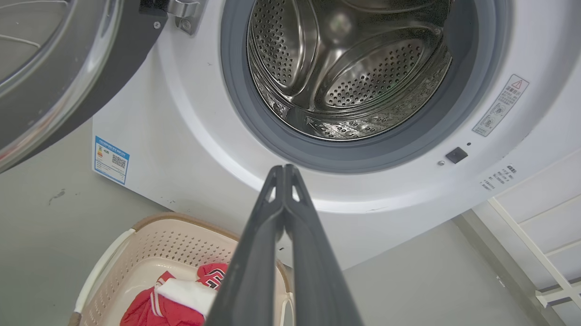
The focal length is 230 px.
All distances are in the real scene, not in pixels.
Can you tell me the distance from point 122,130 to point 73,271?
263 millimetres

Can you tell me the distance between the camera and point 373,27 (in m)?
0.58

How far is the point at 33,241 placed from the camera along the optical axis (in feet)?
1.26

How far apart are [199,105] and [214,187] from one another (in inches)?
6.36

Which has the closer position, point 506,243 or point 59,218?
point 59,218

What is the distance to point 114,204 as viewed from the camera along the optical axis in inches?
19.38

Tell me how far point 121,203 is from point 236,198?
10.53 inches

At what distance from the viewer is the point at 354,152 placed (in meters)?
0.40

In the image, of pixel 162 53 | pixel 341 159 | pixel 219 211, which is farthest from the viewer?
pixel 219 211

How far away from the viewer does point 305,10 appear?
22.62 inches

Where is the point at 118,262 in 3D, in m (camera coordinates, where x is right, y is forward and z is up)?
(-0.262, 0.347, -0.151)

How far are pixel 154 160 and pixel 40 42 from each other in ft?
0.93

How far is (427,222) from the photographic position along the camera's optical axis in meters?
0.41

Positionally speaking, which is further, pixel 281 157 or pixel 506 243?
pixel 506 243

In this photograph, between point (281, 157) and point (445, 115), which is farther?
point (281, 157)

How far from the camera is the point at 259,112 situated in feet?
1.21

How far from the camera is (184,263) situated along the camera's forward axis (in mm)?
482

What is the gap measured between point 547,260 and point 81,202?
2387mm

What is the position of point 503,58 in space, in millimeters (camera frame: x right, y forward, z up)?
(246, 257, 121)

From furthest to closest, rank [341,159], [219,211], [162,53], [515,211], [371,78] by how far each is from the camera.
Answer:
1. [515,211]
2. [371,78]
3. [219,211]
4. [341,159]
5. [162,53]

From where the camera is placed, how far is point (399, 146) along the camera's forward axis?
358 millimetres

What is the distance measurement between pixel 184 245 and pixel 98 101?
305 millimetres

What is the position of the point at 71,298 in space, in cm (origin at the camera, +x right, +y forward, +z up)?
(-36.3, 36.9, -22.5)
